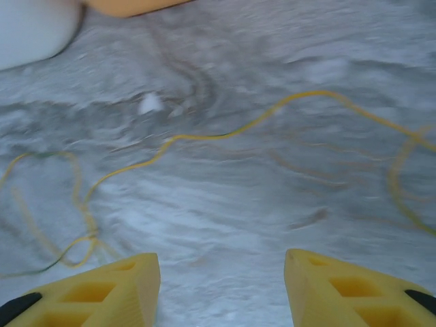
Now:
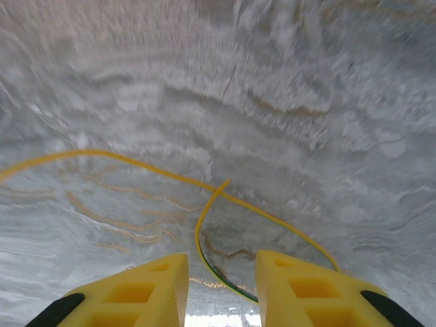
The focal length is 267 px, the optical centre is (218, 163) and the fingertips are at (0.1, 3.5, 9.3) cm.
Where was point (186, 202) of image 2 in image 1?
[376, 153]
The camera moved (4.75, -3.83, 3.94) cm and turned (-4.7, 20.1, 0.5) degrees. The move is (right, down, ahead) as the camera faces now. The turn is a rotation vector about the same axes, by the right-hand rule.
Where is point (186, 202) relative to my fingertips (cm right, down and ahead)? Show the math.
Match in image 1: (376, 153)
Lens distortion: small
With the camera's turn undone = (376, 153) rotated by (4.7, -20.1, -0.5) degrees = (268, 133)
Parallax in x = 268 - 186 = 82 px
Pixels from centre = 268 - 218 = 50 px
Depth = (focal length * move right - pixels from centre * move ahead) / parallax = (267 * 4.75 - 50 * 3.94) / 82 = (1268.25 - 197) / 82 = 1071.25 / 82 = 13.1 cm
Right of the camera = (x - centre x) * depth / focal length = (186 - 218) * 13.1 / 267 = -1.6 cm
Down from the camera = (y - centre y) * depth / focal length = (202 - 163) * 13.1 / 267 = 1.9 cm
Offset = (right, down, depth) - fingertips = (-1.6, 1.9, 13.1) - (0.1, 3.5, 9.3) = (-1.7, -1.6, 3.8) cm
Between the fingers? no
